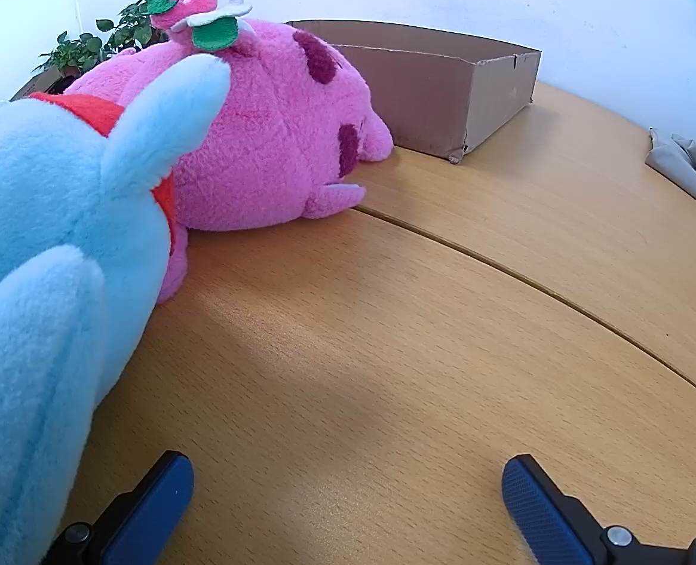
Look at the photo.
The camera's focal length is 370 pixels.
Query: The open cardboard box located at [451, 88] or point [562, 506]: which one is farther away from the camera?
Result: My answer is the open cardboard box located at [451, 88].
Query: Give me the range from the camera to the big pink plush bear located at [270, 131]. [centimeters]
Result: Roughly 15.0 cm.
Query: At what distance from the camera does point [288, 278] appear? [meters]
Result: Approximately 0.166 m.
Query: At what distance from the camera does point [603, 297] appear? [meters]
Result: Depth: 0.162 m.
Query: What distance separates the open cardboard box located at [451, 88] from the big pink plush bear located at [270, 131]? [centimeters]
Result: Approximately 14.4 cm.
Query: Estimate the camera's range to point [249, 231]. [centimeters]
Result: Somewhere near 19.6 cm.
